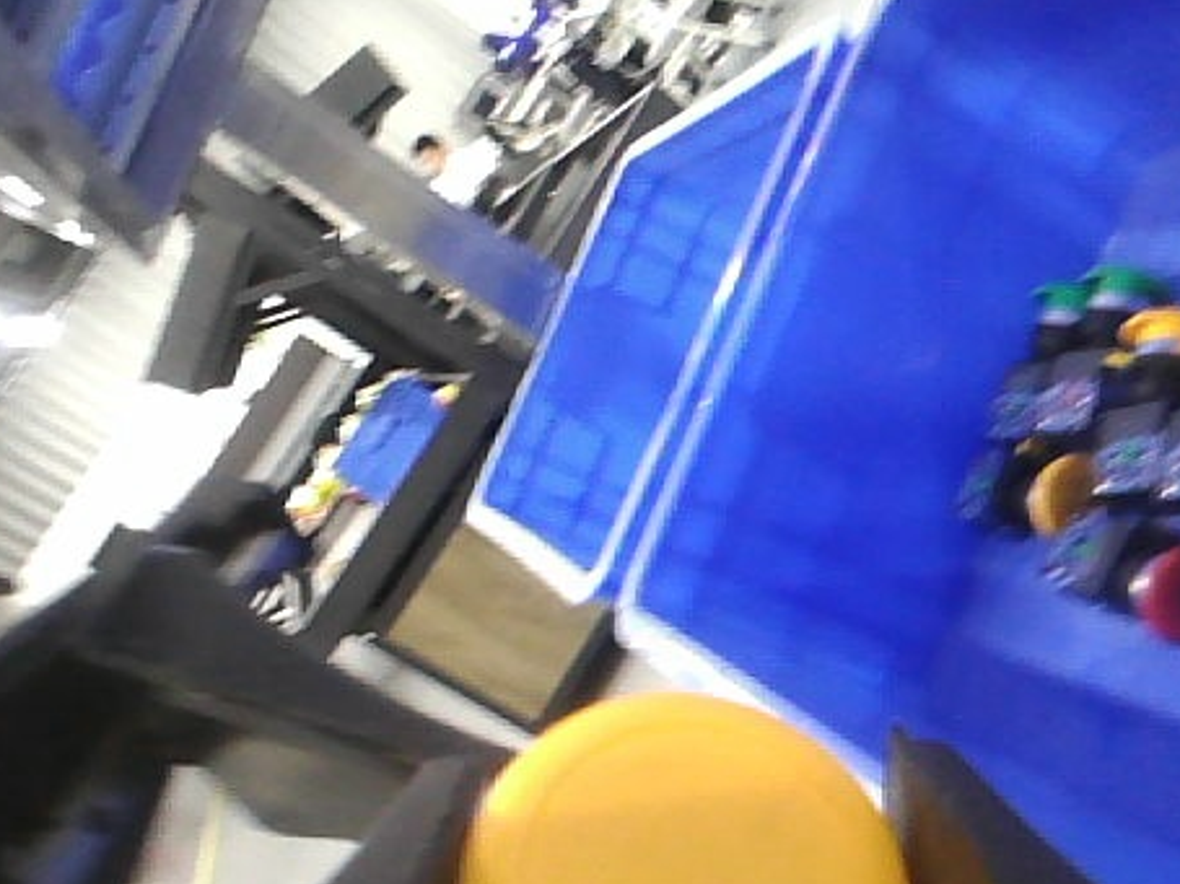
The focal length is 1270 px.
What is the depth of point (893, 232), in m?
0.609
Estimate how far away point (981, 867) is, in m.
0.090
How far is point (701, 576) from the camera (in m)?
0.594
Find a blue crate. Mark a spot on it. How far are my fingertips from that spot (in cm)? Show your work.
Where the fingertips would meet: at (688, 844), depth ≈ 11.7 cm
Blue crate: at (571, 480), depth ≈ 106.2 cm
Ahead = object depth − fingertip depth = 106.2 − 11.7 = 94.5 cm
Right of the fingertips ≈ -9.2 cm
Down from the fingertips ≈ -4.7 cm
Distance = √(ahead² + right² + down²) = √(94.5² + (-9.2)² + (-4.7)²) = 95.1 cm
